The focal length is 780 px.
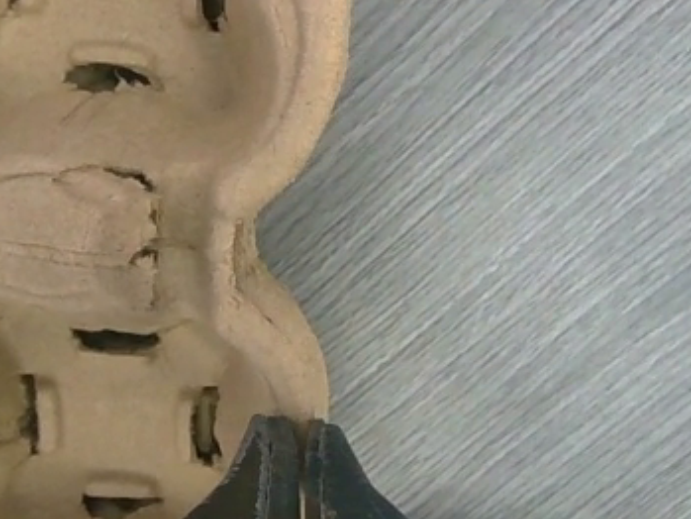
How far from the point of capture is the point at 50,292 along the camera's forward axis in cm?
14.1

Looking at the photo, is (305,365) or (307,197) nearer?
(305,365)

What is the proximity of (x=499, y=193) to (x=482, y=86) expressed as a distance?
27 mm

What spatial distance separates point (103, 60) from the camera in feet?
0.570

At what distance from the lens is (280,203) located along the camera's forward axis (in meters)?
0.208

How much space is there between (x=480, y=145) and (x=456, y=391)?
6.6 centimetres

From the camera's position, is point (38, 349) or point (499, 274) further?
point (499, 274)

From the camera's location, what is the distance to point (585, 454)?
0.214 m

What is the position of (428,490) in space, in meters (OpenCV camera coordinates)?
(0.024, 0.066, 0.218)

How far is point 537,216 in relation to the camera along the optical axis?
0.206 metres

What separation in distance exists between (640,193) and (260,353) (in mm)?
115

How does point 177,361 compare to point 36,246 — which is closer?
point 36,246

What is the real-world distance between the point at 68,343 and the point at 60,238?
50 mm

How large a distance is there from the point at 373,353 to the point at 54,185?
10.4 cm

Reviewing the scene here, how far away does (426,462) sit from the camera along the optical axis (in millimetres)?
217

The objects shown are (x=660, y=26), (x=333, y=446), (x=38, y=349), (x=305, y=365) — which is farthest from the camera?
(x=660, y=26)

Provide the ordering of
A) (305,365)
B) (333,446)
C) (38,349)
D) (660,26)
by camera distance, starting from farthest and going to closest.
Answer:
(660,26) → (38,349) → (305,365) → (333,446)

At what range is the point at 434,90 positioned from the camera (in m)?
0.203

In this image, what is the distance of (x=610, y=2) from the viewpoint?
0.650 feet

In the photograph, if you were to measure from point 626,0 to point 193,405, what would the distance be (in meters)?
0.143

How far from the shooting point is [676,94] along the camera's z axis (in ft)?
0.657

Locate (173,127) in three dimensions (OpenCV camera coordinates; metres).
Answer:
(-0.034, -0.026, 0.154)

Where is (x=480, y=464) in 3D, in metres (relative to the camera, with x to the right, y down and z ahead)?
(0.038, 0.058, 0.216)
